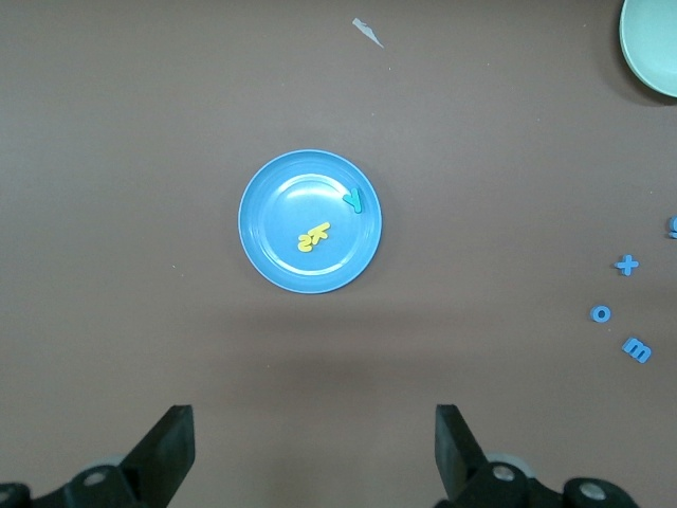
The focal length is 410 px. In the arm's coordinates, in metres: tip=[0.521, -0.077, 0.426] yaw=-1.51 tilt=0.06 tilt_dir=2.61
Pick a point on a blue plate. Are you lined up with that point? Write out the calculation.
Blue plate: pixel (281, 202)
Going straight down, the gripper lands at: (344, 261)
Offset right in the image ≈ -0.088 m
Offset up in the image ≈ 0.086 m
Image right, in the arm's axes = (cos(yaw), sin(yaw)) = (cos(-1.51), sin(-1.51)) = (0.061, -0.998)
Image up, in the arm's axes = (-sin(yaw), cos(yaw)) = (0.998, 0.061)
Move = offset right × image right + offset up × image up = -0.088 × (0.061, -0.998) + 0.086 × (0.998, 0.061) = (0.080, 0.093) m
Target = tip + move = (0.521, -0.077) + (0.080, 0.093) = (0.601, 0.016) m
Distance to move = √(0.080² + 0.093²) = 0.123 m
Lined up (within 0.02 m)? 0.123 ≥ 0.02, so no
